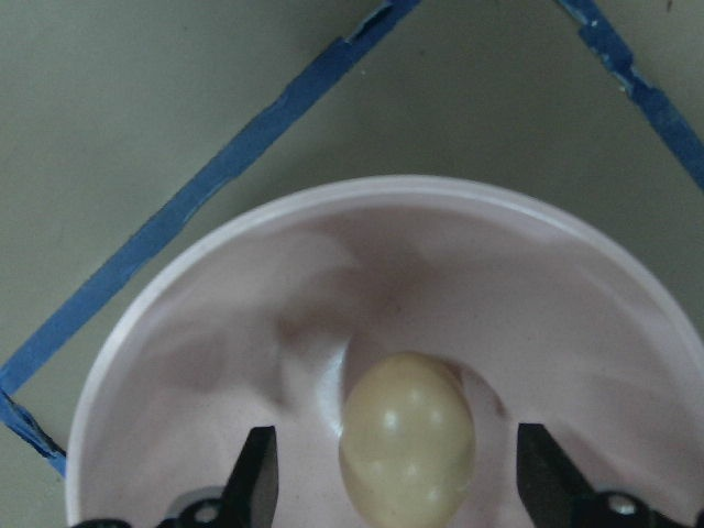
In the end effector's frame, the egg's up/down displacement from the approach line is 0.006 meters up.
